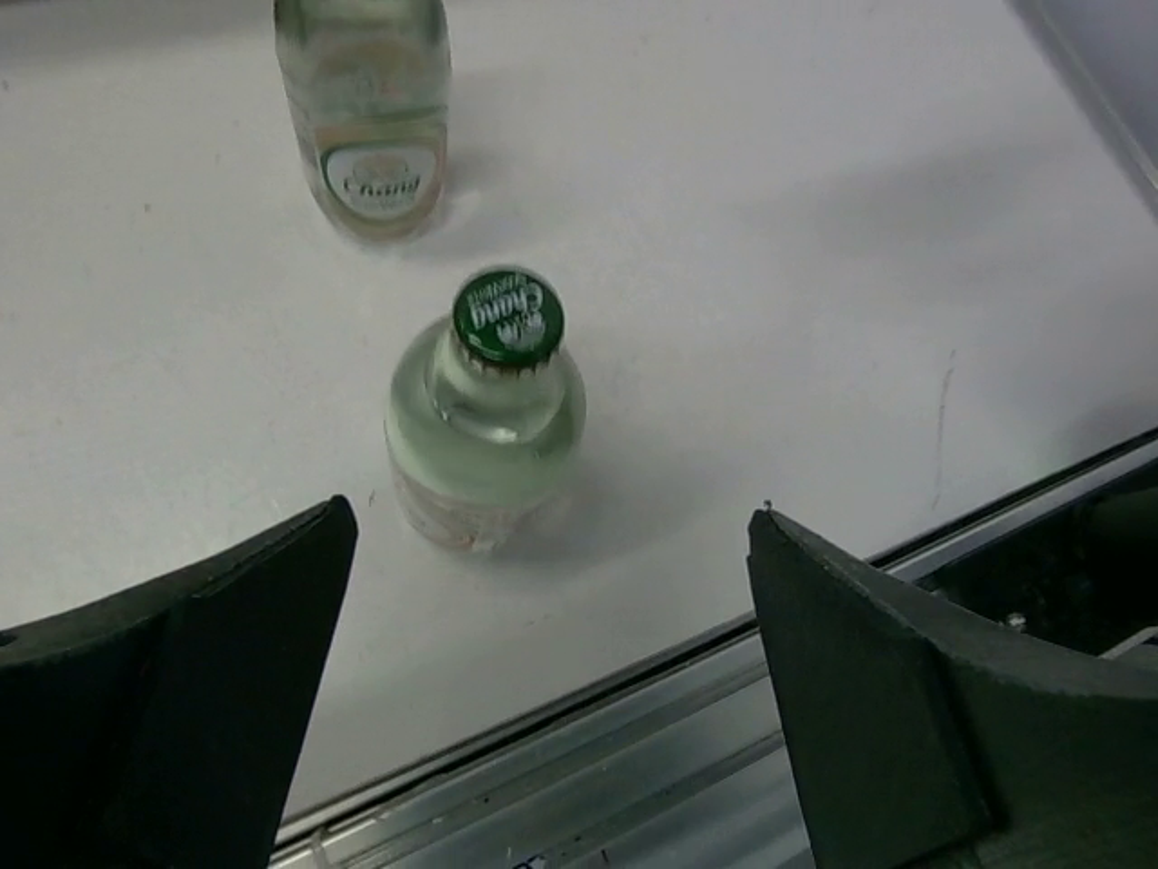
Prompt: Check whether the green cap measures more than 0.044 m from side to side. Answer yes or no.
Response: No.

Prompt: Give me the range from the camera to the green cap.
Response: 0.170 m.

